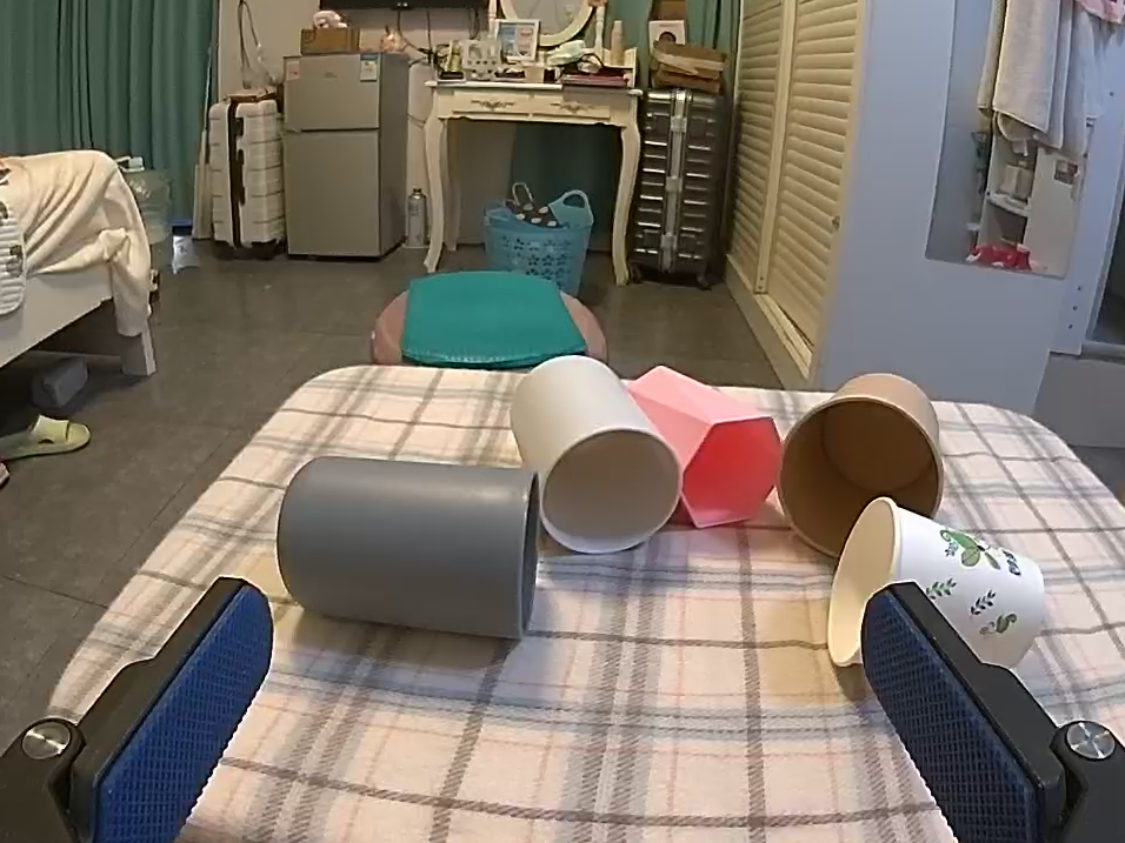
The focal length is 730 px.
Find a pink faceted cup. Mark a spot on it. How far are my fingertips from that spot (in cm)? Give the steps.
Where the fingertips would meet: pixel (563, 570), depth ≈ 13.1 cm
Pink faceted cup: pixel (704, 448), depth ≈ 35.3 cm
Ahead = object depth - fingertip depth = 35.3 - 13.1 = 22.2 cm
Right of the fingertips ≈ 6.9 cm
Down from the fingertips ≈ -0.2 cm
Distance = √(ahead² + right² + down²) = √(22.2² + 6.9² + (-0.2)²) = 23.2 cm
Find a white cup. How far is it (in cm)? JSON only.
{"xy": [591, 452], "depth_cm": 33.4}
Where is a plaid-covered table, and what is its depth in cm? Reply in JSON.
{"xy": [591, 730], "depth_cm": 24.7}
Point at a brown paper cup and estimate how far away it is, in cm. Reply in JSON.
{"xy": [863, 457], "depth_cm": 40.6}
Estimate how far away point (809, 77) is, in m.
1.666
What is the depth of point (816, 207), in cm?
161.6
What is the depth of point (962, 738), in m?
0.072
